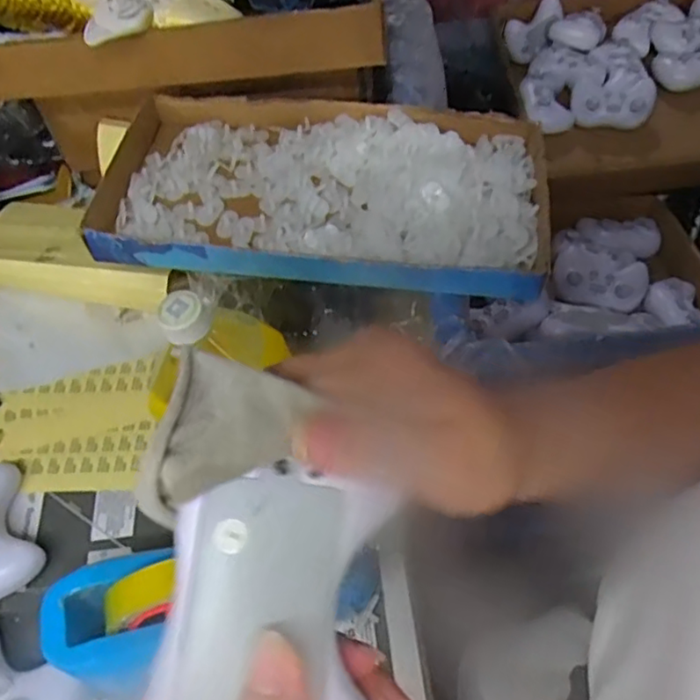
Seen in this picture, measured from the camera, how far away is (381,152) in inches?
21.53

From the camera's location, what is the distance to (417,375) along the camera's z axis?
19.1cm

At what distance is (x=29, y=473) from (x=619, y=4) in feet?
3.72

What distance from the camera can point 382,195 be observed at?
521mm

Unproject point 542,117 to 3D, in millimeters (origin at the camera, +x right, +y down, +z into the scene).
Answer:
(282, -341, 899)

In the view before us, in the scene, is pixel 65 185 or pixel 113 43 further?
pixel 65 185

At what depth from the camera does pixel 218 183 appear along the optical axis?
56.1cm

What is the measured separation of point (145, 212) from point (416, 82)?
1.047 feet

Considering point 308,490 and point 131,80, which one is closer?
point 308,490

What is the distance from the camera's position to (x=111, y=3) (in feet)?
1.64

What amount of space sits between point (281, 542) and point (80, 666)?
264mm

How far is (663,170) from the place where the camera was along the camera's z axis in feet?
2.71

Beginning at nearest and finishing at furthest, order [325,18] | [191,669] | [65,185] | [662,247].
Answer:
[191,669] → [325,18] → [65,185] → [662,247]

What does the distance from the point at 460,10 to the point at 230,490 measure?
108.6 centimetres

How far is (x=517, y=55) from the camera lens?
0.98 meters

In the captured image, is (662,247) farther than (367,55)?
Yes

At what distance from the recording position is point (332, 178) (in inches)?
21.87

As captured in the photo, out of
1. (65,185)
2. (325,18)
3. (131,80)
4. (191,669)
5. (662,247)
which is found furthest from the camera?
(662,247)

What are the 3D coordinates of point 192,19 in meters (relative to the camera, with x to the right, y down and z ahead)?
(-0.137, -0.286, 0.530)

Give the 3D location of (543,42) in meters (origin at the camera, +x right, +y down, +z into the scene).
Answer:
(0.304, -0.483, 0.961)

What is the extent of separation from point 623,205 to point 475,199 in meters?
0.49

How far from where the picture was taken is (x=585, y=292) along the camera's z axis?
0.77 m
